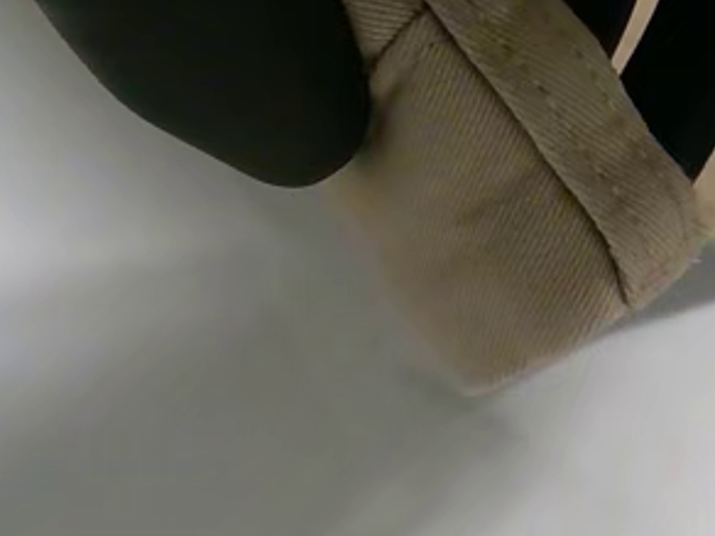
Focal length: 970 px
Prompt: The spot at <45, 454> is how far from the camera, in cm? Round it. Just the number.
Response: 19

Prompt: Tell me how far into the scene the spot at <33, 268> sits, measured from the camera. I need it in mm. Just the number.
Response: 204

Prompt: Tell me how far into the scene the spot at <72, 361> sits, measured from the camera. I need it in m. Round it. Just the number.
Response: 0.20

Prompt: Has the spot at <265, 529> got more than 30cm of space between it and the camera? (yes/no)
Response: no

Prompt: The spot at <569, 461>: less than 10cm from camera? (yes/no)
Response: no

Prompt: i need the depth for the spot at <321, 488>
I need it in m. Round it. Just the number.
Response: 0.21

